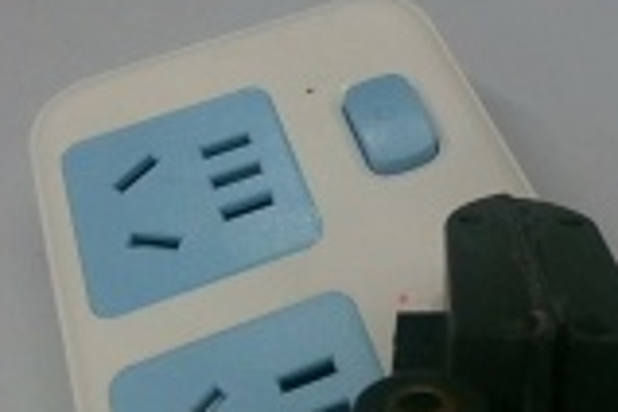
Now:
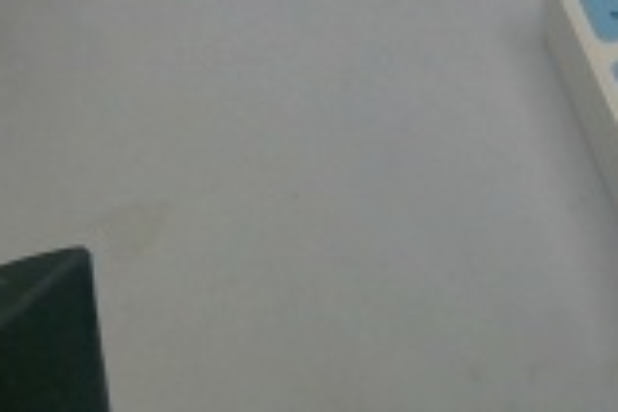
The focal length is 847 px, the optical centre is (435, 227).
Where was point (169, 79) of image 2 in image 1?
out of view
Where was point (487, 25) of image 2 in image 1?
out of view
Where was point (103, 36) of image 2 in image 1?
out of view
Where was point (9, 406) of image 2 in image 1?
on the gripper
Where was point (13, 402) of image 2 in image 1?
on the gripper
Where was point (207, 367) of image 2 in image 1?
out of view
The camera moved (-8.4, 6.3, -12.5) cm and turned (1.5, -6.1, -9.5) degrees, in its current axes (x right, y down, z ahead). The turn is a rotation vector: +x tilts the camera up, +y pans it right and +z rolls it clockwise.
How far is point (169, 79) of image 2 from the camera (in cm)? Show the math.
Match in image 1: out of view, so can't triangulate
Estimated depth: about 28.2 cm
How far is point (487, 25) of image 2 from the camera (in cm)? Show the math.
Match in image 1: out of view, so can't triangulate
Estimated depth: about 29.3 cm
